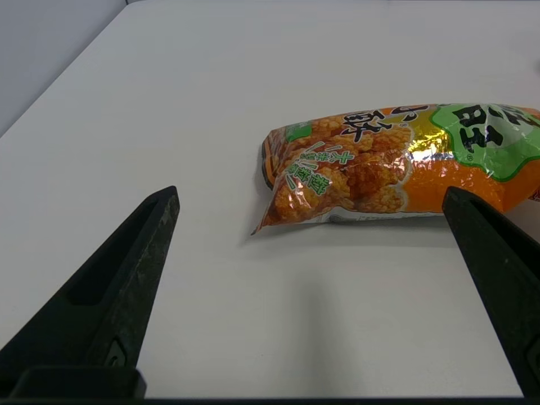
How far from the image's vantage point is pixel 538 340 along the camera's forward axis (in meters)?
0.077

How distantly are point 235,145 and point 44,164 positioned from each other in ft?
0.542

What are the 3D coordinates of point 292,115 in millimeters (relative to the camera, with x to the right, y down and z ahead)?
(21, -82, 343)

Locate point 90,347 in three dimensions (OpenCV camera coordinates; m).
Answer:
(-0.033, 0.027, 0.068)

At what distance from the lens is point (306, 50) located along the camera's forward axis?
43.9 cm

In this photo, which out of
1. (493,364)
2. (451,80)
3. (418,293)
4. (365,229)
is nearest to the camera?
(493,364)

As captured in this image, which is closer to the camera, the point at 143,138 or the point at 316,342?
the point at 316,342

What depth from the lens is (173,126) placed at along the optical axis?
13.48 inches

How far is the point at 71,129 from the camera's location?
0.348 meters

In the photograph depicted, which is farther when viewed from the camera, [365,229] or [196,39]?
[196,39]

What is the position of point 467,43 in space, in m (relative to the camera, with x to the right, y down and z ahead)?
(0.244, -0.197, 0.439)

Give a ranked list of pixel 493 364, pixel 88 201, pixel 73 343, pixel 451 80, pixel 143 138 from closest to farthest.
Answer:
pixel 73 343, pixel 493 364, pixel 88 201, pixel 143 138, pixel 451 80

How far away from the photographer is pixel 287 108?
0.353 metres

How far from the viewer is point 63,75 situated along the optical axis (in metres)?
0.425

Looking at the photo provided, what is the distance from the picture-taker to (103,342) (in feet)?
0.238

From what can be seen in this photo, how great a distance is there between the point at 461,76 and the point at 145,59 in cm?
36.3

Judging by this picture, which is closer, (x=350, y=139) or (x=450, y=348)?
(x=450, y=348)

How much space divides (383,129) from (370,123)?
0.012 meters

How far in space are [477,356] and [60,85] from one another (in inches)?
18.22

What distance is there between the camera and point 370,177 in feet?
0.733

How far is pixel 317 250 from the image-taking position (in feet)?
0.794

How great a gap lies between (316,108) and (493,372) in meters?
0.254

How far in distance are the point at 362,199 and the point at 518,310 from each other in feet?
0.477
